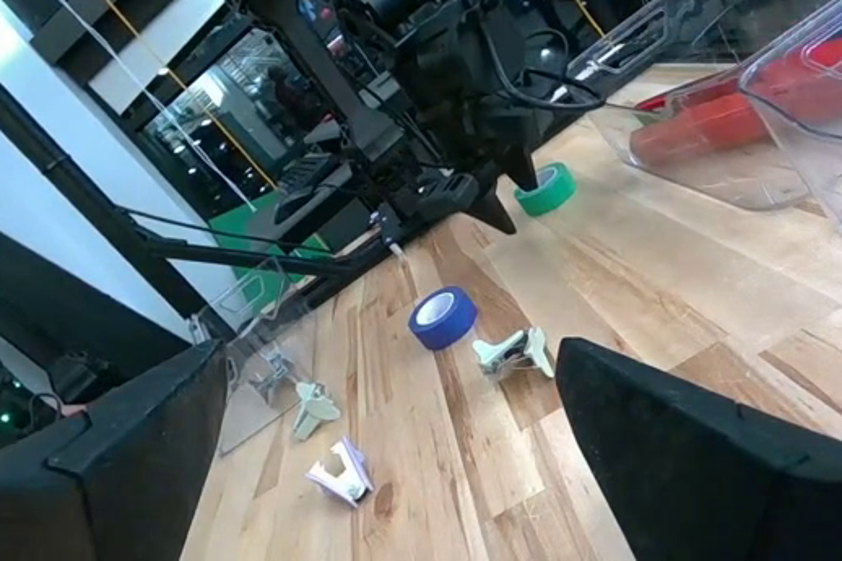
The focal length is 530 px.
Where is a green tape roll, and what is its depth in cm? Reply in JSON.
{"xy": [542, 200], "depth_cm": 55.5}
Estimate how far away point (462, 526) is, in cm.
31.6
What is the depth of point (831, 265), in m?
0.287
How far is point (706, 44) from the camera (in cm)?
58.3
